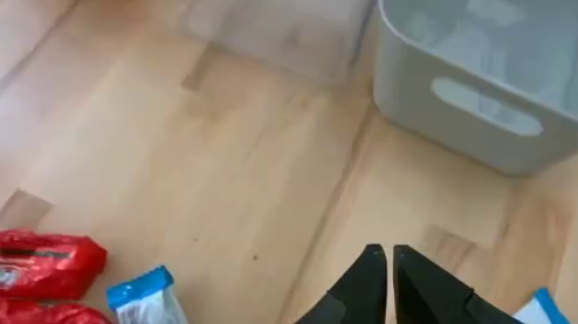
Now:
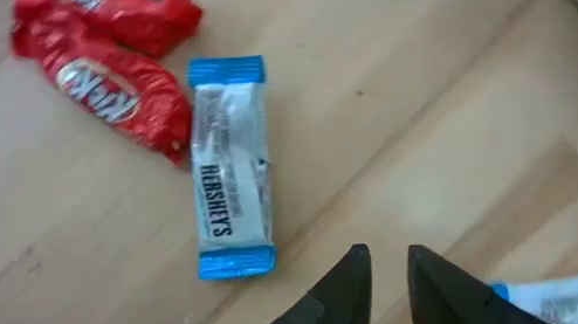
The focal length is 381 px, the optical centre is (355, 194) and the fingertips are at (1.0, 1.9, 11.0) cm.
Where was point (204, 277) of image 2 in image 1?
out of view
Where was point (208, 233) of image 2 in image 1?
out of view
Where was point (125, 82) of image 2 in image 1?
out of view
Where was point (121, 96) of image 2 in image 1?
out of view
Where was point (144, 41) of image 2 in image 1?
[62, 293]
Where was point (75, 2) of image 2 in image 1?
out of view
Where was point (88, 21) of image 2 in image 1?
[9, 296]
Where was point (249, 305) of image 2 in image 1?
out of view
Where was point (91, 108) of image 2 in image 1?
out of view
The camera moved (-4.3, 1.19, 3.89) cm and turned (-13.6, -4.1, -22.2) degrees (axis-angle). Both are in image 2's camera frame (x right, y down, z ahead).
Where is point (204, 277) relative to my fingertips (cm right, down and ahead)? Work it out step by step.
Same point in image 1: out of view, so can't triangulate
Estimated depth ≈ 15.7 cm
Right of the camera = (x − centre x) × depth / focal length = (204 − 355) × 15.7 / 381 = -6.2 cm
Down from the camera = (y − centre y) × depth / focal length = (277 − 194) × 15.7 / 381 = 3.4 cm
Offset = (right, down, depth) − fingertips = (-6.2, 3.4, 15.7) − (1.0, 1.9, 11.0) = (-7.2, 1.5, 4.7) cm
Between the fingers? no
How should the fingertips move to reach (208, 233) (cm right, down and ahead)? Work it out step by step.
Same point in image 1: out of view, so can't triangulate
Estimated depth ≈ 15.7 cm
Right of the camera = (x − centre x) × depth / focal length = (208 − 355) × 15.7 / 381 = -6.1 cm
Down from the camera = (y − centre y) × depth / focal length = (233 − 194) × 15.7 / 381 = 1.6 cm
Offset = (right, down, depth) − fingertips = (-6.1, 1.6, 15.7) − (1.0, 1.9, 11.0) = (-7.1, -0.3, 4.7) cm
Between the fingers? no
